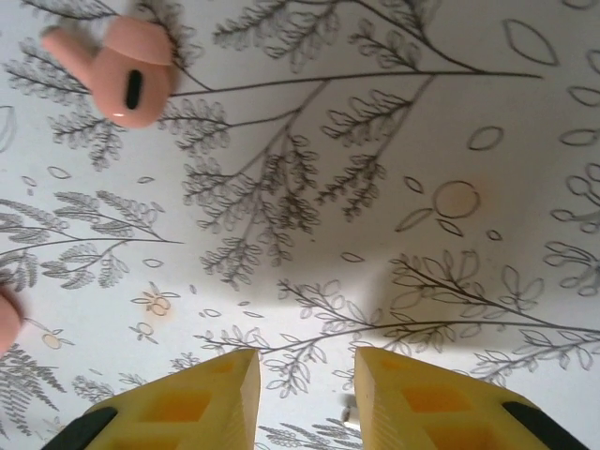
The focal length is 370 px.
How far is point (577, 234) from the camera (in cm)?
7.5
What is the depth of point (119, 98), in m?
0.073
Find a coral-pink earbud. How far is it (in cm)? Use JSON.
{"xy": [127, 67], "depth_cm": 7.2}
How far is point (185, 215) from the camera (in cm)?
10.0
